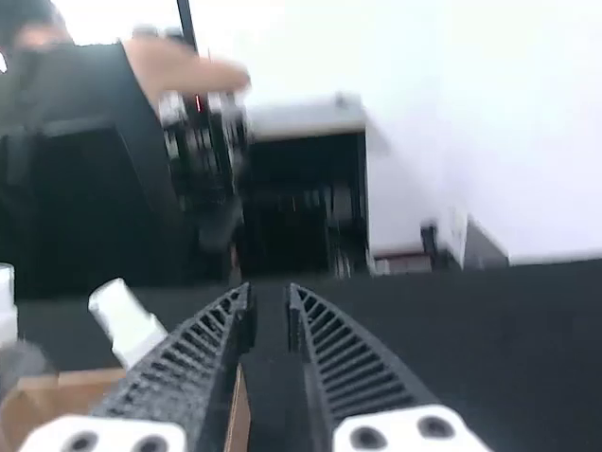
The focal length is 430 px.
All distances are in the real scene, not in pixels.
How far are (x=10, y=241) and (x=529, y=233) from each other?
1.058 metres

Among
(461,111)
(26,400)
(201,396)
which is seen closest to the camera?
(201,396)

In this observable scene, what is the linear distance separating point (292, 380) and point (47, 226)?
492mm

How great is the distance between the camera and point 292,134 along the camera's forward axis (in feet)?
5.269

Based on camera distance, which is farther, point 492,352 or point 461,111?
point 461,111

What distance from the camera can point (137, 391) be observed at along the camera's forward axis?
0.281ft

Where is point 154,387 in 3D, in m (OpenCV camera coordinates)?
(-0.030, 0.033, 0.087)

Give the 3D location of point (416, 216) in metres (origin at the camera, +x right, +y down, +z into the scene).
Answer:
(0.493, -0.040, 1.839)

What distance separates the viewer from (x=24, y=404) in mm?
263

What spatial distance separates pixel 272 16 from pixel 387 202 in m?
0.874

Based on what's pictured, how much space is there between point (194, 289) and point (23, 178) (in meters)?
0.322

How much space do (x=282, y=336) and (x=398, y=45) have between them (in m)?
1.497

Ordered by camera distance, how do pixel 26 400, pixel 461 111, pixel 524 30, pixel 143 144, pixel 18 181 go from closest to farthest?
1. pixel 26 400
2. pixel 18 181
3. pixel 143 144
4. pixel 524 30
5. pixel 461 111

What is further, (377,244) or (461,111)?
(377,244)

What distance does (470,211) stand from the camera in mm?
1400

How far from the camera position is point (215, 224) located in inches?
40.12

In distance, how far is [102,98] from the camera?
71.1 centimetres

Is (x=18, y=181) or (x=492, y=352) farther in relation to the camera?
(x=18, y=181)

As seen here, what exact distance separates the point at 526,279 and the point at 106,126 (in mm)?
560

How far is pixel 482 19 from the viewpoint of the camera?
116.3 centimetres

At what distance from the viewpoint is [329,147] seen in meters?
1.689

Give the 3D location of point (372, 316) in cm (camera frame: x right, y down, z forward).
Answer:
(6.3, 7.9, 38.0)

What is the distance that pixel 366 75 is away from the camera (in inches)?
66.06
